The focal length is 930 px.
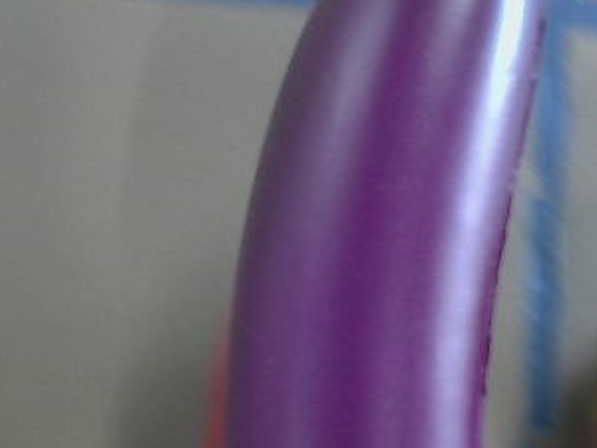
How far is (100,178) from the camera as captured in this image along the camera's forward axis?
27.7 cm

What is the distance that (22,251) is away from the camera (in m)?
0.27

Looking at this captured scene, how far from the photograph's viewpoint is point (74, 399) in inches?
10.30

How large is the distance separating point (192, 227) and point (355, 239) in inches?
6.50

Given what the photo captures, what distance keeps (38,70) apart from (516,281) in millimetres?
156

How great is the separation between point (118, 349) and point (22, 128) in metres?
0.07

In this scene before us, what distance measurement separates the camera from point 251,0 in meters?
0.29

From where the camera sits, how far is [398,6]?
12.3 centimetres

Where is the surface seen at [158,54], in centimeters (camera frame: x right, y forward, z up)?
(-4.2, 28.5, 5.1)

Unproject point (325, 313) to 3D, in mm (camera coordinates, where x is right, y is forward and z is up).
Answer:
(3, 112, -11)

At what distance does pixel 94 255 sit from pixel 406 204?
17.4 cm

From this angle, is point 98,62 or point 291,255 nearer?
point 291,255

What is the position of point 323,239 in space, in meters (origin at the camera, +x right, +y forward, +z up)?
(0.003, 0.115, -0.002)

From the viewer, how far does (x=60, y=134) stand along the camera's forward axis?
279mm

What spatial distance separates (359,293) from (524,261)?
0.562ft

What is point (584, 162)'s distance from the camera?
0.28 meters

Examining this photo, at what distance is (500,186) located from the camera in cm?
12.2

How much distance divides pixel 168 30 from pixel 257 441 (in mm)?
196

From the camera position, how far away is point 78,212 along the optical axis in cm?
27.4
